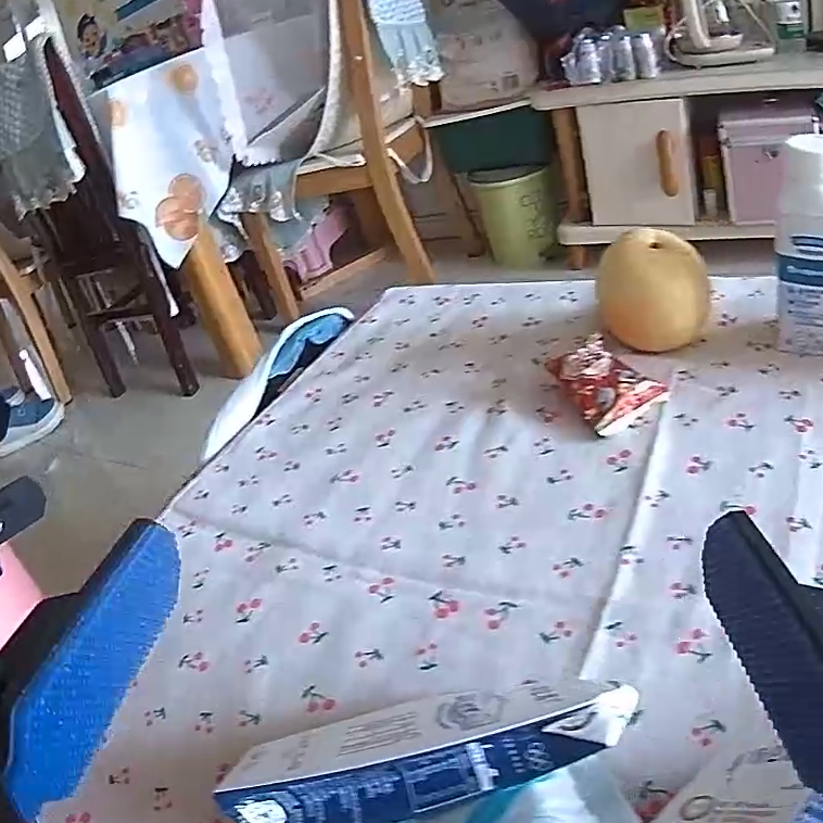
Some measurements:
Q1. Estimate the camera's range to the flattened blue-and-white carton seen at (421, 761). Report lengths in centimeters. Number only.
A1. 19

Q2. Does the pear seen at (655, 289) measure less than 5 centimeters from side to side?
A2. No

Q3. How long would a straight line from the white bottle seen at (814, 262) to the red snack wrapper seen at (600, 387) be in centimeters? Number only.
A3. 15

